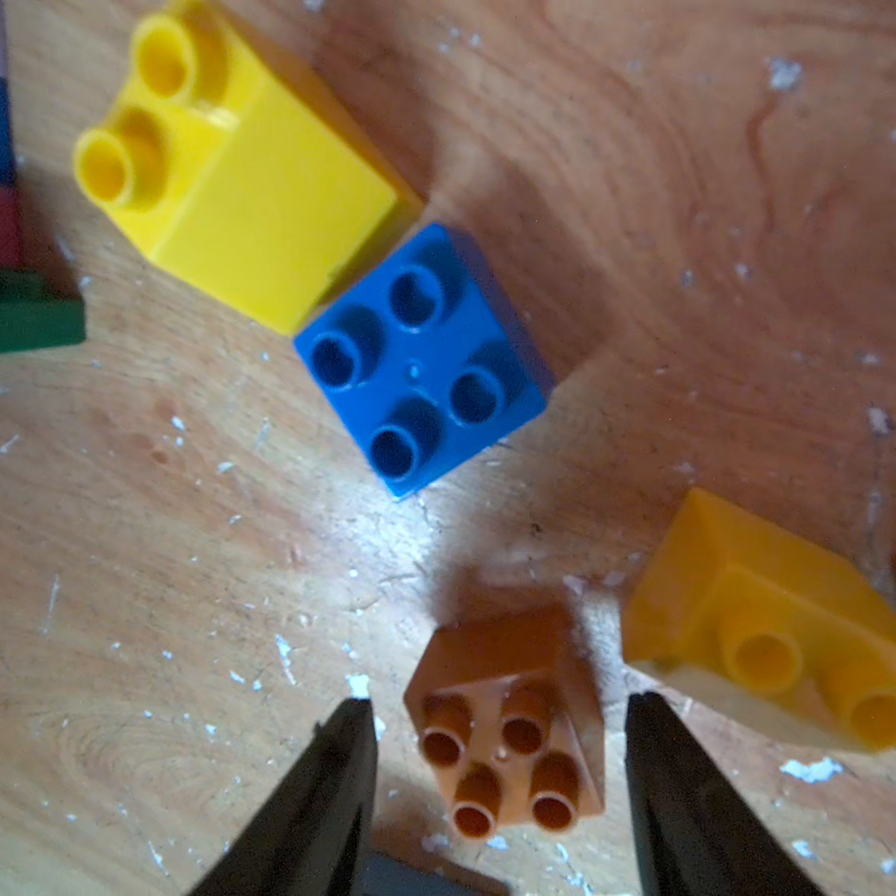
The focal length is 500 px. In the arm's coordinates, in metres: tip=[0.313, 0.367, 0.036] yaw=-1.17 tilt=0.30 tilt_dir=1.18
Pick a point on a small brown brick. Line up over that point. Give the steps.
Small brown brick: pixel (510, 722)
Going straight down, the gripper lands at: (502, 722)
Error right in the picture ~ 0.001 m
Error up in the picture ~ 0.002 m
Picture right, in the arm's axes = (cos(yaw), sin(yaw)) = (cos(-1.17), sin(-1.17)) = (0.390, -0.921)
Picture up, in the arm's axes = (-sin(yaw), cos(yaw)) = (0.921, 0.390)
Move = error right * picture right + error up * picture up = 0.001 * (0.390, -0.921) + 0.002 * (0.921, 0.390) = (0.002, 0.000) m
Goal = tip + move = (0.313, 0.367) + (0.002, 0.000) = (0.315, 0.367) m
Distance to move = sqrt(0.002**2 + 0.000**2) = 0.002 m
Lined up before the move (within 0.02 m)? 0.002 < 0.02, so yes
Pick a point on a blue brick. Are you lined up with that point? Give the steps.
Blue brick: pixel (422, 361)
Going straight down, the gripper lands at: (502, 722)
Error right in the picture ~ -0.013 m
Error up in the picture ~ 0.063 m
Picture right, in the arm's axes = (cos(yaw), sin(yaw)) = (cos(-1.17), sin(-1.17)) = (0.390, -0.921)
Picture up, in the arm's axes = (-sin(yaw), cos(yaw)) = (0.921, 0.390)
Move = error right * picture right + error up * picture up = -0.013 * (0.390, -0.921) + 0.063 * (0.921, 0.390) = (0.053, 0.037) m
Goal = tip + move = (0.313, 0.367) + (0.053, 0.037) = (0.366, 0.404) m
Distance to move = sqrt(0.053**2 + 0.037**2) = 0.065 m
Lined up (within 0.02 m)? 0.065 >= 0.02, so no
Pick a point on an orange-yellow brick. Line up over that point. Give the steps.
Orange-yellow brick: pixel (776, 644)
Going straight down, the gripper lands at: (502, 722)
Error right in the picture ~ 0.041 m
Error up in the picture ~ 0.029 m
Picture right, in the arm's axes = (cos(yaw), sin(yaw)) = (cos(-1.17), sin(-1.17)) = (0.390, -0.921)
Picture up, in the arm's axes = (-sin(yaw), cos(yaw)) = (0.921, 0.390)
Move = error right * picture right + error up * picture up = 0.041 * (0.390, -0.921) + 0.029 * (0.921, 0.390) = (0.043, -0.026) m
Goal = tip + move = (0.313, 0.367) + (0.043, -0.026) = (0.356, 0.341) m
Distance to move = sqrt(0.043**2 + (-0.026)**2) = 0.050 m
Lined up before the move (within 0.02 m)? 0.050 >= 0.02, so no
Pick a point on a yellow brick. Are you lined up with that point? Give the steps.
Yellow brick: pixel (234, 169)
Going straight down, the gripper lands at: (502, 722)
Error right in the picture ~ -0.038 m
Error up in the picture ~ 0.089 m
Picture right, in the arm's axes = (cos(yaw), sin(yaw)) = (cos(-1.17), sin(-1.17)) = (0.390, -0.921)
Picture up, in the arm's axes = (-sin(yaw), cos(yaw)) = (0.921, 0.390)
Move = error right * picture right + error up * picture up = -0.038 * (0.390, -0.921) + 0.089 * (0.921, 0.390) = (0.067, 0.070) m
Goal = tip + move = (0.313, 0.367) + (0.067, 0.070) = (0.380, 0.437) m
Distance to move = sqrt(0.067**2 + 0.070**2) = 0.097 m
Lined up (within 0.02 m)? 0.097 >= 0.02, so no
